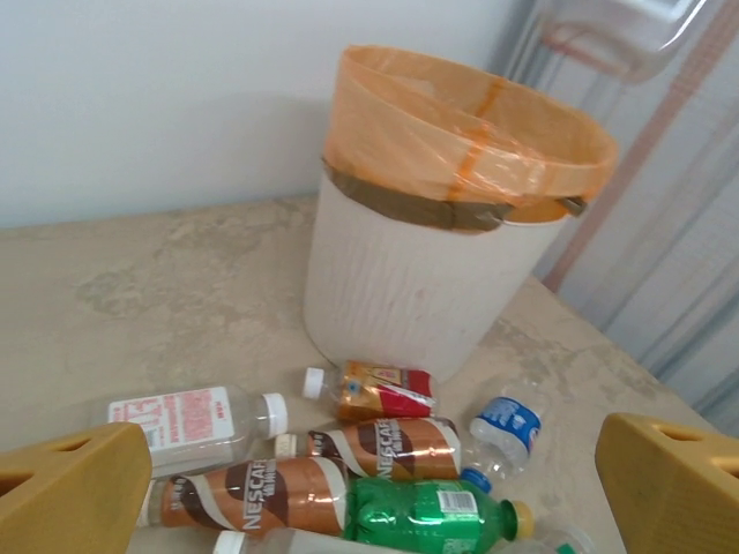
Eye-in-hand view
- Which side of the image should the white label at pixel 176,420 move toward to become horizontally centred?
= right
- Is the gripper's fingertip position past the green bottle after moving 40 centimeters forward? Answer yes or no.
= Yes
- To get the green bottle over to the white label, would it have to go right or left in the image?
= left
- Horizontally in the frame, is the hand to the right or left of the white cap at pixel 314,374?
= right
- To get to the green bottle, what vertical direction in the photo does the white label need to move in?
= down
